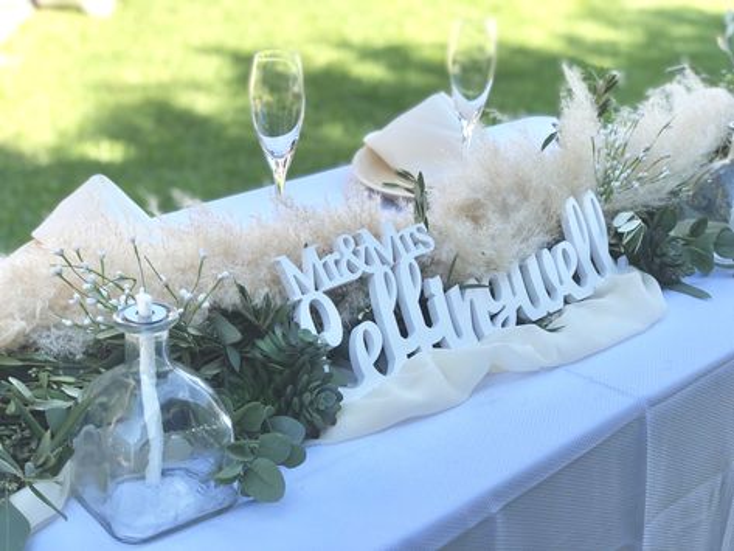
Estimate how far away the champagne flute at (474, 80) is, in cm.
155.3
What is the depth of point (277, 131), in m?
1.381
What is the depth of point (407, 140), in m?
1.677
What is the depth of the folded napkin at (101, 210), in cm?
125.2
